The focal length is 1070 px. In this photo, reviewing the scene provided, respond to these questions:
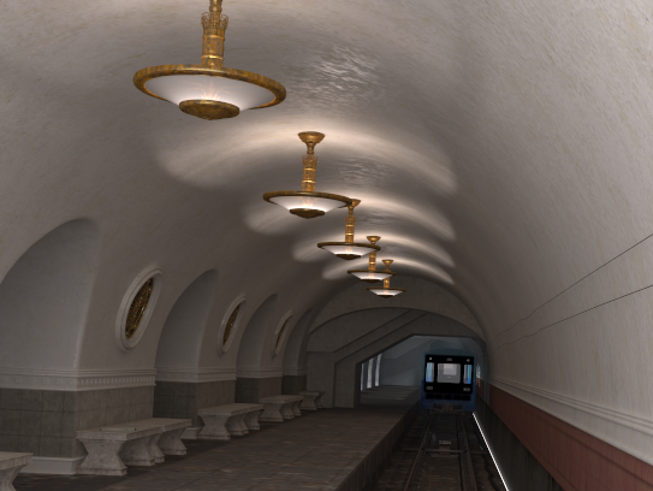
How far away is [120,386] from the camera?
14477mm

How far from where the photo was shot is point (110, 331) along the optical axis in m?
13.9

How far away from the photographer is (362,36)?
7989mm

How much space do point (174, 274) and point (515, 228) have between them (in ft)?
21.0

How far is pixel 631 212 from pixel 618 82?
1083 millimetres

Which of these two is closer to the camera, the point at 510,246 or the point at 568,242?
the point at 568,242

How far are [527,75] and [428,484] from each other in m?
17.9

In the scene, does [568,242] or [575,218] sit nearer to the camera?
[575,218]

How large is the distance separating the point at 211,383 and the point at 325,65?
11.6m

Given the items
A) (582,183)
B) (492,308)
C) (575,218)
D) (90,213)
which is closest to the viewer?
(582,183)

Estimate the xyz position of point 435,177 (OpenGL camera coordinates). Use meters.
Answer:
(1.28, 0.80, -12.48)

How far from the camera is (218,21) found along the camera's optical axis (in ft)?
24.0

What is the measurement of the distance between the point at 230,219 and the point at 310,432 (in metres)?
7.02

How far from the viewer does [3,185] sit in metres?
9.46

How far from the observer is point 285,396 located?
87.7 ft

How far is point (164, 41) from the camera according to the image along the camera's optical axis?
862 cm

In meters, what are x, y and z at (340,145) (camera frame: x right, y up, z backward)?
(0.18, 1.18, -12.66)

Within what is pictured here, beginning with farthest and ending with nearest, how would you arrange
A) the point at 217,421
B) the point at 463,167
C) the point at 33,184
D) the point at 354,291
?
the point at 354,291
the point at 217,421
the point at 463,167
the point at 33,184

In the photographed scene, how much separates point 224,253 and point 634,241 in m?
11.9

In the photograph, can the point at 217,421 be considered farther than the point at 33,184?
Yes

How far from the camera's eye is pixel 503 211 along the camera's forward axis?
35.4ft

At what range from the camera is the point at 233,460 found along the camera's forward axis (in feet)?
49.7

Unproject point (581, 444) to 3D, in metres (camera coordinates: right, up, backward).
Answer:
(2.24, -1.75, -9.16)
